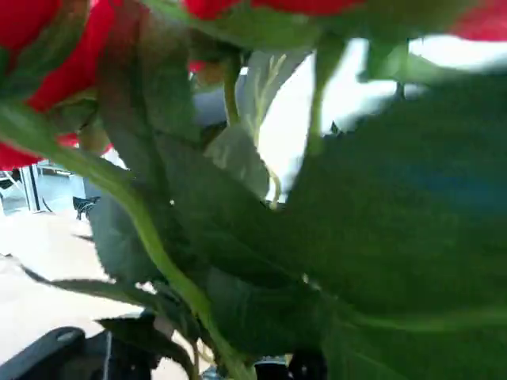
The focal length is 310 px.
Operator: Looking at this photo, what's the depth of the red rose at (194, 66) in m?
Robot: 0.079
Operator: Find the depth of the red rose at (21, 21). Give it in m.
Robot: 0.070
